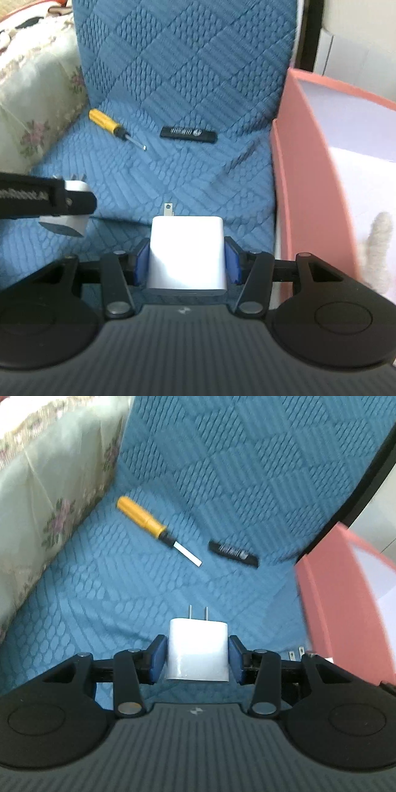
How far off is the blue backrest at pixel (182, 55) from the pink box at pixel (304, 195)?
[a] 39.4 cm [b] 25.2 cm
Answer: b
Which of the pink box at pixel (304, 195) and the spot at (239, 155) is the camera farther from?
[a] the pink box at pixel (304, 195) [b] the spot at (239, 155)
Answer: b
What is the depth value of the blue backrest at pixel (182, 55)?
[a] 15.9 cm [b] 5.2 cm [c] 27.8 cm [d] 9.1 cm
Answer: c
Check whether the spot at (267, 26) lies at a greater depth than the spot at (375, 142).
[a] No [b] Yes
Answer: a
